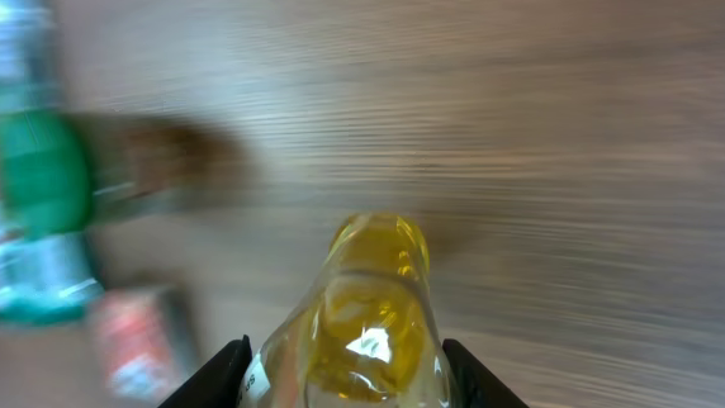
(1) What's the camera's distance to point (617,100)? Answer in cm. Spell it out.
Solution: Eighteen centimetres.
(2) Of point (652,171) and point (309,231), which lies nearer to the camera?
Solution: Point (652,171).
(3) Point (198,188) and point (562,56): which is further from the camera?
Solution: Point (198,188).
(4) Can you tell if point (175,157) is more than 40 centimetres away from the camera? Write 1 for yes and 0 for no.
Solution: 0
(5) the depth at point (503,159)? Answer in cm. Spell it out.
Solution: Twenty centimetres.
